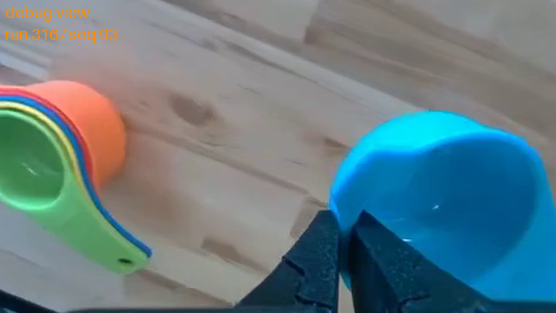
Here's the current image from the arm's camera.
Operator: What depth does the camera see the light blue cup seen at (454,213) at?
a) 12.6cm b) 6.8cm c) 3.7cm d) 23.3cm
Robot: a
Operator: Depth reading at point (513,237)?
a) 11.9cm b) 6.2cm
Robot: a
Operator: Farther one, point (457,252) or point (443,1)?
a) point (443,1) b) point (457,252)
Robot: a
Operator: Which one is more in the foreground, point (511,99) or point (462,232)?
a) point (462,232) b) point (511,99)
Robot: a
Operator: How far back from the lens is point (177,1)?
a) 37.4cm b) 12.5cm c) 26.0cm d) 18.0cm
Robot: c
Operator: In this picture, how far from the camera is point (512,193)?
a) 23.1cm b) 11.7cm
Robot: b
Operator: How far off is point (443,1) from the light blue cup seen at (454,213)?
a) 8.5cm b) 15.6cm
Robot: b
